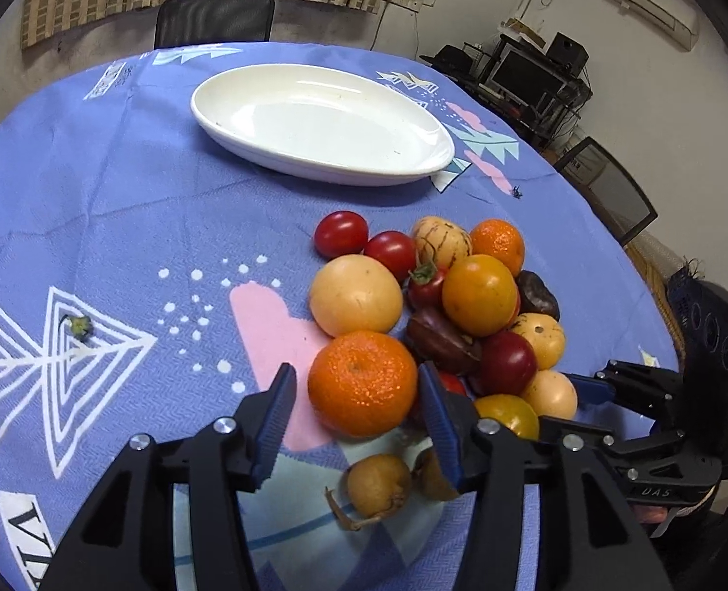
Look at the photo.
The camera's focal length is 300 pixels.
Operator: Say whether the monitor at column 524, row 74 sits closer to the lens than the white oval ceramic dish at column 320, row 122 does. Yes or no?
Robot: no
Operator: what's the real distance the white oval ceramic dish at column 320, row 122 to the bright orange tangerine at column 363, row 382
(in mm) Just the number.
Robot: 261
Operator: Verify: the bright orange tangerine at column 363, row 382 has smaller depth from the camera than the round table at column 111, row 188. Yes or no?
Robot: yes
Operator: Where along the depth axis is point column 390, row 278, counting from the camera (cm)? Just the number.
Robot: 14.6
